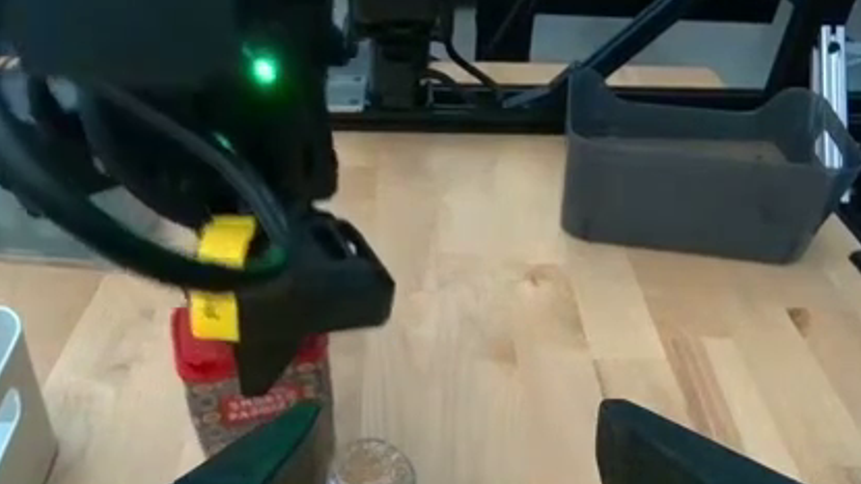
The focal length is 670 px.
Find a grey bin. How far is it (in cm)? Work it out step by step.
Pixel: (708, 181)
Opposite edges: (567, 157), (850, 181)
Apparent size = sqrt((850 - 567)^2 + (181 - 157)^2) = 284 px
Actual size: about 18.8 cm
Depth = focal length * actual size / apparent size = 670 * 18.8 / 284 = 44.4 cm
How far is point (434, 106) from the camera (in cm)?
64.0
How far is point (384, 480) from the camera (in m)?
0.277
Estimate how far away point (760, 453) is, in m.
0.360
